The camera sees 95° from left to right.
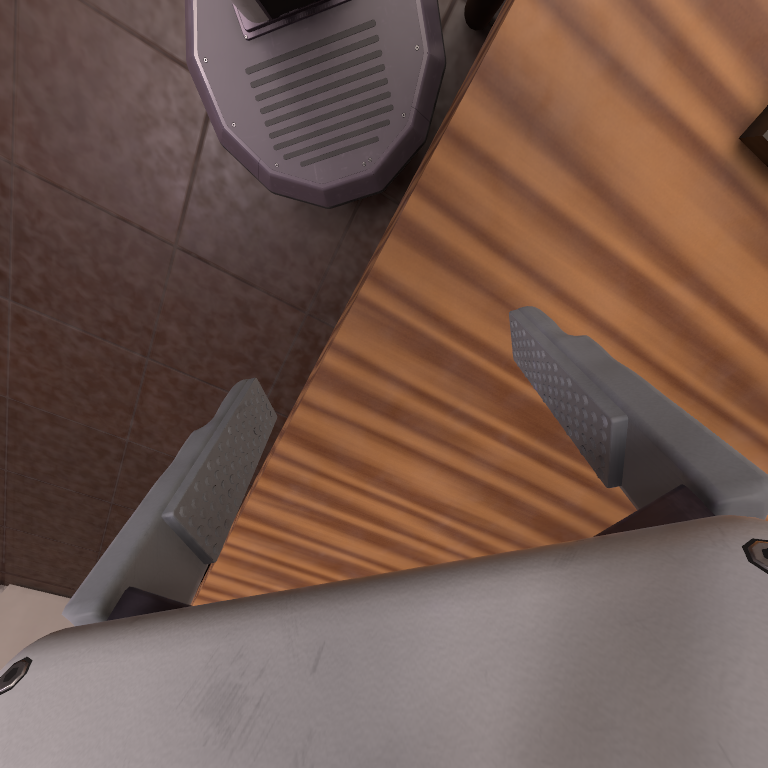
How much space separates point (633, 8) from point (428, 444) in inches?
15.47

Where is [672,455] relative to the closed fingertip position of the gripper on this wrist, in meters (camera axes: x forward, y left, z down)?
(-0.084, -0.052, 0.019)

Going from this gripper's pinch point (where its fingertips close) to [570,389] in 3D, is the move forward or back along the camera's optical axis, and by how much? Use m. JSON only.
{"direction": "back", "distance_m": 0.054}

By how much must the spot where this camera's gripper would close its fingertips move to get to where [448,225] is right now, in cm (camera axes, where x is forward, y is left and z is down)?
(15.4, -5.6, -13.0)

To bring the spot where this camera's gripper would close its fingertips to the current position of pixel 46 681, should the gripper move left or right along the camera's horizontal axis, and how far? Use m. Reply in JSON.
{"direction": "left", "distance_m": 0.044}

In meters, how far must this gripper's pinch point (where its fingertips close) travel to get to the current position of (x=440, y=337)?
0.219

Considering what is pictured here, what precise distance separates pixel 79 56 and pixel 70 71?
0.045m

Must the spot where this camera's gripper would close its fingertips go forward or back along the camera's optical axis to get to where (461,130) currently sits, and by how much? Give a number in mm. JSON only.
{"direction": "forward", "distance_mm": 121}

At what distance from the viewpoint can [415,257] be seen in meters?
0.314

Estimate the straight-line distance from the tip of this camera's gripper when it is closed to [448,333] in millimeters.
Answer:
220

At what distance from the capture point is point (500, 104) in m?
0.259

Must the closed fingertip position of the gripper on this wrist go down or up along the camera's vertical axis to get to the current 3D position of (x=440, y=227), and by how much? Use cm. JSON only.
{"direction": "up", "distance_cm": 12.8}

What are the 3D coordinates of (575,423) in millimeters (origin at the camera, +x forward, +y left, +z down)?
(93, -51, 10)

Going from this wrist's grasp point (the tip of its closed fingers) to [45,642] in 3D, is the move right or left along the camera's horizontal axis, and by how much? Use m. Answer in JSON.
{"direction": "left", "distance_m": 0.050}

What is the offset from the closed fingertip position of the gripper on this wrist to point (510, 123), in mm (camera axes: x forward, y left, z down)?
(119, -96, -191)

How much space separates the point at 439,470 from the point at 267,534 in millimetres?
271

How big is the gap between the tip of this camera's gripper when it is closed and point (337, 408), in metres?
0.259

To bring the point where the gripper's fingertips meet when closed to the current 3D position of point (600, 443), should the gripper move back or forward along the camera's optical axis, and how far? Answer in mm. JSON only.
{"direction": "back", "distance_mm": 64}

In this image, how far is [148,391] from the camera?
4.524 feet

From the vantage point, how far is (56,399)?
139.5cm
